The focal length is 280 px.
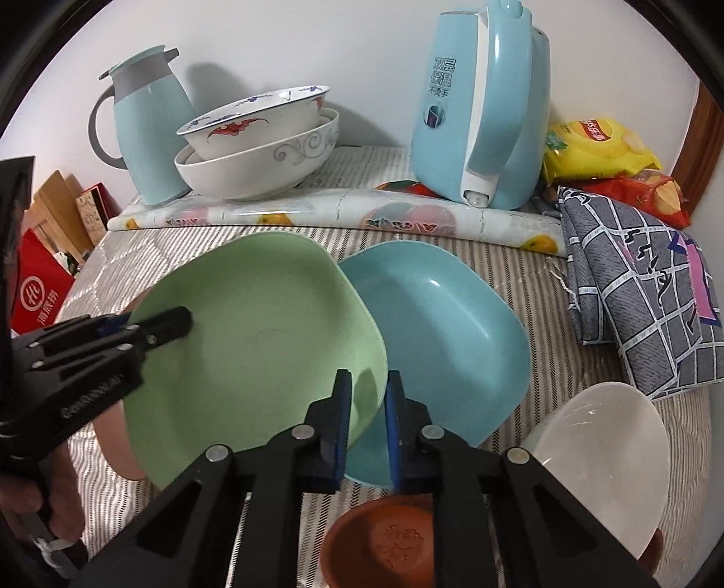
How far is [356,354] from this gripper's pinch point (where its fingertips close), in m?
0.016

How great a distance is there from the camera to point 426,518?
0.357 ft

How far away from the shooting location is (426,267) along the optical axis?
196mm

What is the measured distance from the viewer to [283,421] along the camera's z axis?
13.0 centimetres

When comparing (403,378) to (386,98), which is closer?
(403,378)

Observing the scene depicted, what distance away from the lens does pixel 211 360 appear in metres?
0.148

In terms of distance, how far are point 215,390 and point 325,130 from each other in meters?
0.240

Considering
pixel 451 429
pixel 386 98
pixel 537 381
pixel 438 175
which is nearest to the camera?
pixel 451 429

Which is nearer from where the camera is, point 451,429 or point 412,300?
point 451,429

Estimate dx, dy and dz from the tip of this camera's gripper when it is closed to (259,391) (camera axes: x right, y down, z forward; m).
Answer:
(-0.060, 0.009, 0.009)

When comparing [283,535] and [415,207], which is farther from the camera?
[415,207]

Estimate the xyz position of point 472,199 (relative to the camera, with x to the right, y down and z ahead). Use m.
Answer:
(0.092, -0.097, 0.222)

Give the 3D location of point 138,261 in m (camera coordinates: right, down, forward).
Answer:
(-0.279, -0.057, 0.251)

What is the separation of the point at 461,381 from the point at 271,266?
0.450 feet

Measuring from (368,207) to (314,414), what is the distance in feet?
0.616

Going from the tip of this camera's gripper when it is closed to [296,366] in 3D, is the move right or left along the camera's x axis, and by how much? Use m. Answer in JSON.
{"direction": "left", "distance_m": 0.039}

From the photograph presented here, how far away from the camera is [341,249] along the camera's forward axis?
0.235 metres

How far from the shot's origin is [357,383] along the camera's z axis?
125mm

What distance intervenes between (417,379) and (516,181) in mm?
204

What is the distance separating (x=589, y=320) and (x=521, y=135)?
0.165 m

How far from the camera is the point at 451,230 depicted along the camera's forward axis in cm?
22.2

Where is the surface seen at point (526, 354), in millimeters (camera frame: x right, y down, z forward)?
(94, 28, 145)

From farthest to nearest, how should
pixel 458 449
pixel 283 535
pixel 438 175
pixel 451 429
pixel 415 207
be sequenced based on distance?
1. pixel 438 175
2. pixel 415 207
3. pixel 451 429
4. pixel 458 449
5. pixel 283 535

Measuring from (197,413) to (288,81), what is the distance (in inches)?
16.07

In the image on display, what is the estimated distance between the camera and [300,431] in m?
0.075

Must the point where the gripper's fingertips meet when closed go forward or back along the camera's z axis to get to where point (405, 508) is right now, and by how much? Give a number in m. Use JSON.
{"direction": "back", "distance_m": 0.019}

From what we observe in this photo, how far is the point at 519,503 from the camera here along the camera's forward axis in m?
0.045
